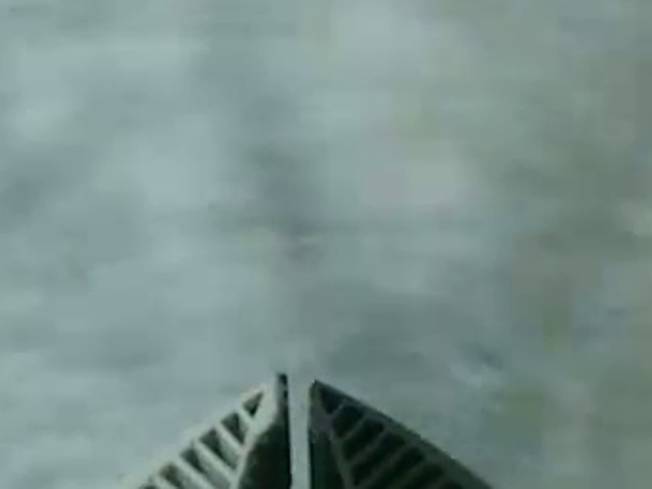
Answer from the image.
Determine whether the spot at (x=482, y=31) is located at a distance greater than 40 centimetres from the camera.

no

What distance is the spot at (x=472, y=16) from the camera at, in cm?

about 17.6 centimetres

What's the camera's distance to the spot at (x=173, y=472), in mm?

about 106 millimetres

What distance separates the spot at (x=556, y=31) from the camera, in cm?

about 17.4 centimetres

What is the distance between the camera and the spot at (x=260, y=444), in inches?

about 4.4 inches

